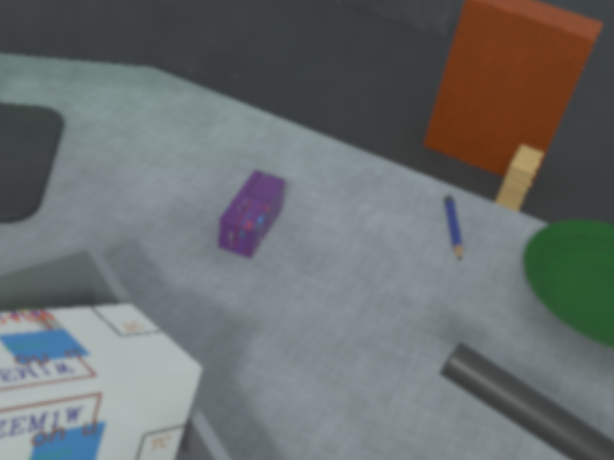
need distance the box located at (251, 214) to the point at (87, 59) Approx. 0.182 metres.
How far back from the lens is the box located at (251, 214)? Approx. 0.609 metres.
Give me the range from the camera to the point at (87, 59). Approx. 0.608 metres.
